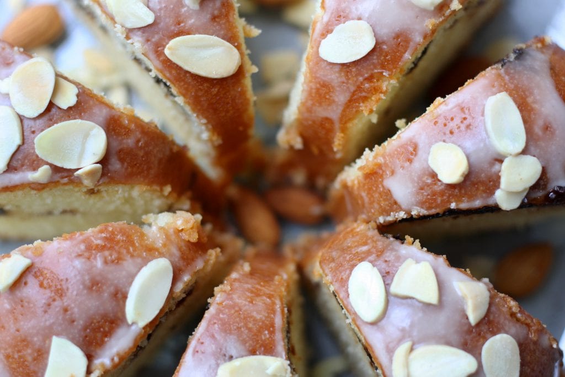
* **the sliced almond near x=204, y=55 est. width:** 0.4 inches.
* **max dimension of the whole almond near x=254, y=217:** 0.9 inches.
* **the whole almond near x=254, y=217 real width:** 0.4 inches.
* **length (the sliced almond near x=204, y=55):** 0.7 inches.
